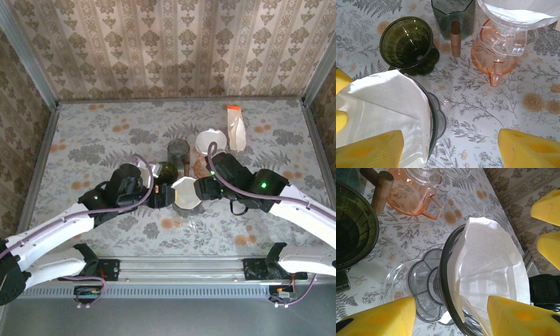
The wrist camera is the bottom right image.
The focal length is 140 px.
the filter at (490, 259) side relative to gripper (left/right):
Right
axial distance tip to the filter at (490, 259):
65 mm
